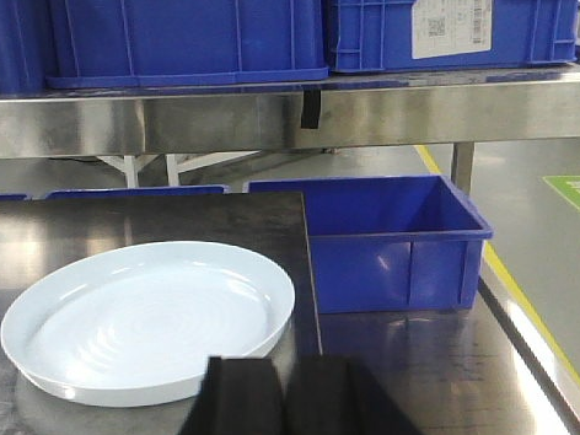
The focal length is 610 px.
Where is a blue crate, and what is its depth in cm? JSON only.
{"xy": [395, 241], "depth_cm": 108.9}
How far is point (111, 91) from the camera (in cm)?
68.4
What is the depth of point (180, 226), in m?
0.555
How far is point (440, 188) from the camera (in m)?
1.377
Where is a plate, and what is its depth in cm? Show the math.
Location: (122, 328)
Edges: (4, 348), (292, 300)
Apparent span = √((292 - 4)² + (348 - 300)²) = 292 px
True span ≈ 17.4 cm
Depth = focal length · true span / apparent span = 610 · 17.4 / 292 = 36.3 cm
